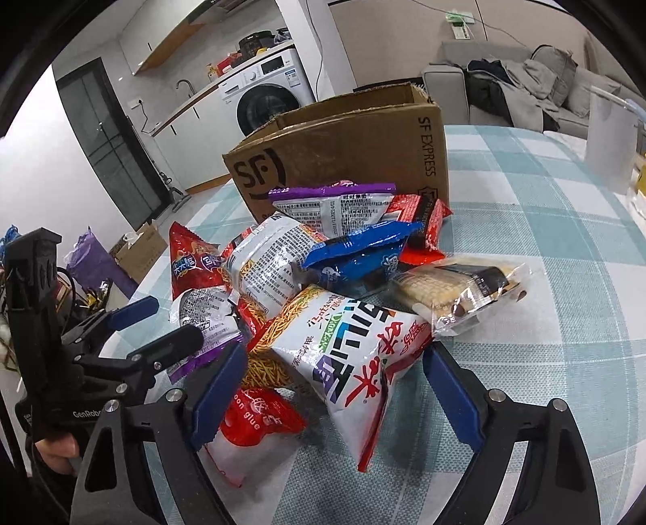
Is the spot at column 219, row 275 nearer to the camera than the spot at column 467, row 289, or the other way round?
the spot at column 467, row 289
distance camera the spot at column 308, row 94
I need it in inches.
50.7 inches
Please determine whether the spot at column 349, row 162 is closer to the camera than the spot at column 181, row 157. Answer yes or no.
yes
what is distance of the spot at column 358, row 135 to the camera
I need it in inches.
6.7 inches
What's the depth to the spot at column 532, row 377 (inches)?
4.1 inches
